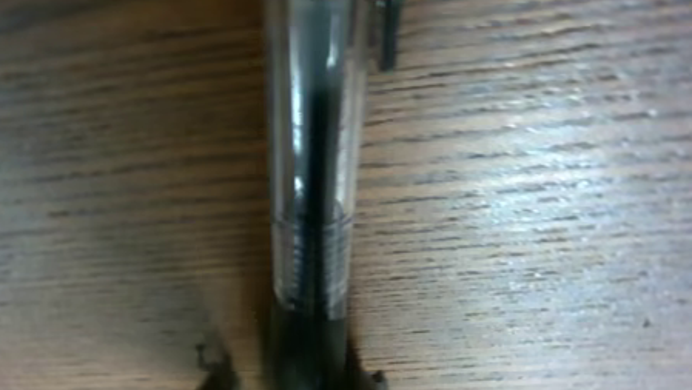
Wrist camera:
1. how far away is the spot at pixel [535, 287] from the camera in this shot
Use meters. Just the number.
0.083
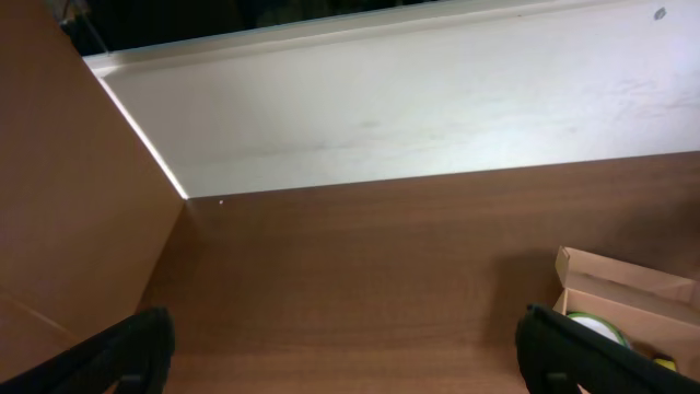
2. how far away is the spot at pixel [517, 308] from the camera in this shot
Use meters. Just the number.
0.628
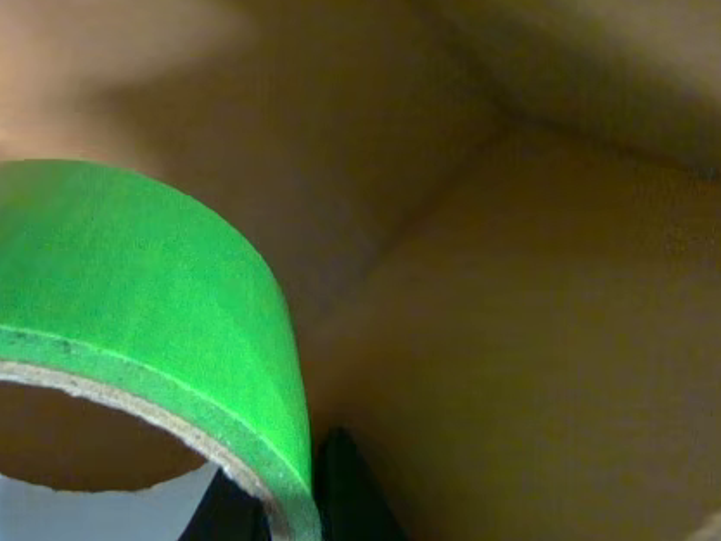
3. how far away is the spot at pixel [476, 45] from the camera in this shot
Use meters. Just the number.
0.128
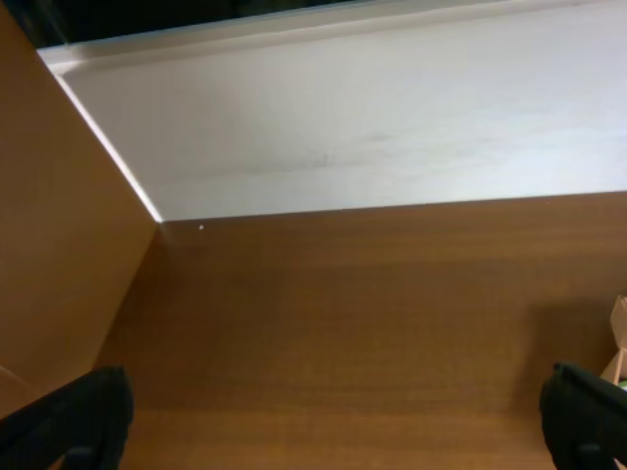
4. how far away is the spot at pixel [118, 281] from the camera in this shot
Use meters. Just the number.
0.850
